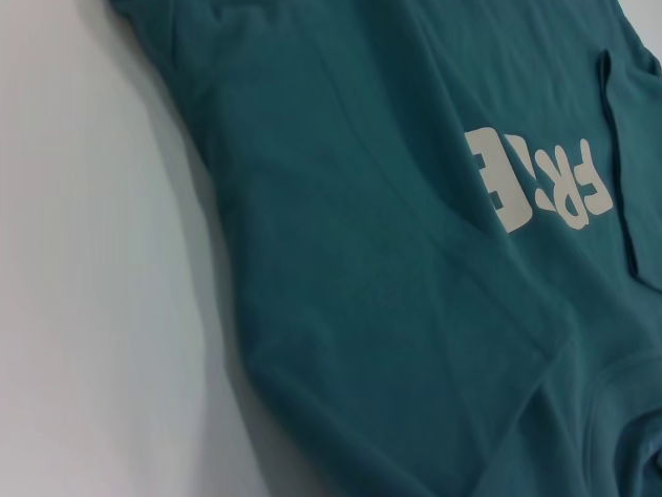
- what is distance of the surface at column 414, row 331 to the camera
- 20.4 centimetres
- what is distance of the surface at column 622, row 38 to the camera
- 52.1 centimetres
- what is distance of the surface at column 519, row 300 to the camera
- 23.5 centimetres
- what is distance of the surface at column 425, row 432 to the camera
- 19.0 centimetres
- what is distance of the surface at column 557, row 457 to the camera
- 22.3 centimetres
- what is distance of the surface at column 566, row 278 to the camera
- 28.7 centimetres
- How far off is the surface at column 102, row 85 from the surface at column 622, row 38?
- 46.0 centimetres
